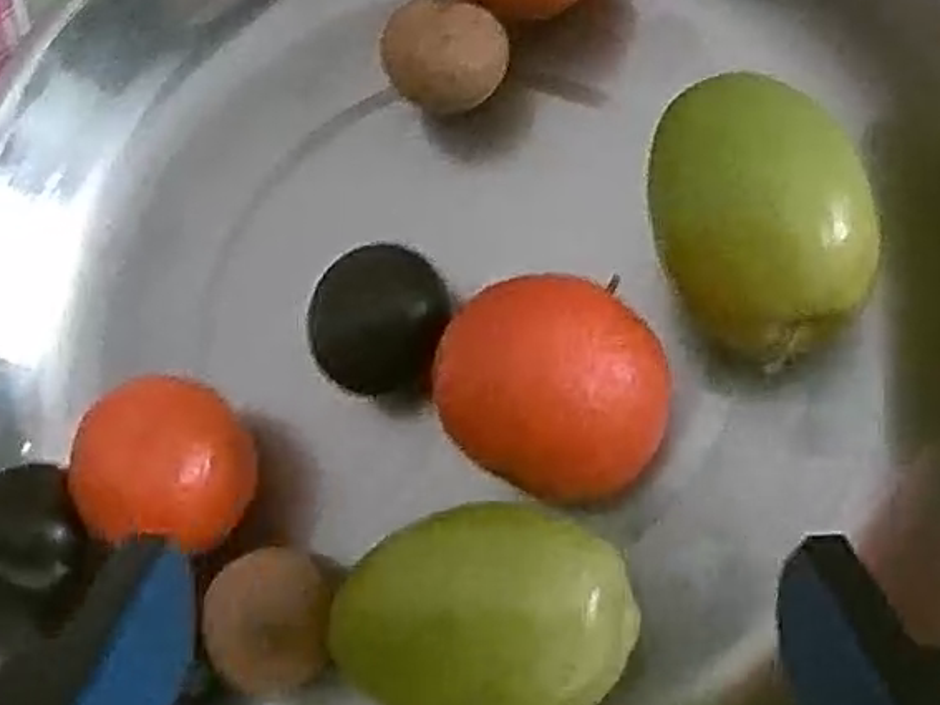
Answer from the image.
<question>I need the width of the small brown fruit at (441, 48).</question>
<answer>It measures about 2.6 cm.</answer>
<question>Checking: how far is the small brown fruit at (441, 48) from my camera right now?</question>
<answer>That's 20.1 cm.</answer>
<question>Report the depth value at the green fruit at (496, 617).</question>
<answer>I'd say 14.7 cm.</answer>
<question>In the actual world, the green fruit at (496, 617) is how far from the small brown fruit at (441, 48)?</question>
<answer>Approximately 11.2 cm.</answer>
